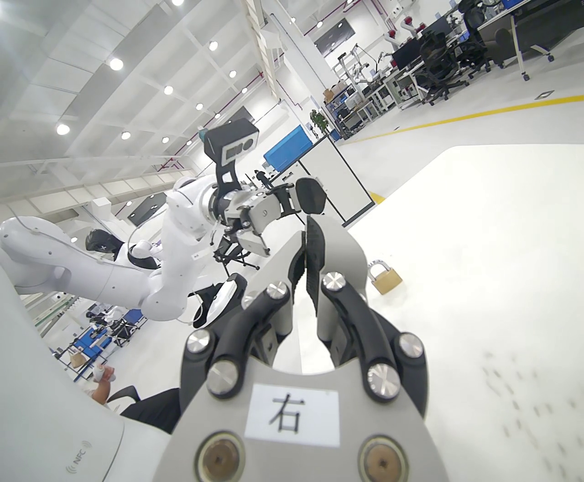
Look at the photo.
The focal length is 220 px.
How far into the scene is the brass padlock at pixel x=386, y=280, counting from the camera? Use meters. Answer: roughly 0.369m
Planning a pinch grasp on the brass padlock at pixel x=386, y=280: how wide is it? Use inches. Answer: roughly 1.6in
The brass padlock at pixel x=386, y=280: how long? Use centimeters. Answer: roughly 6.1cm
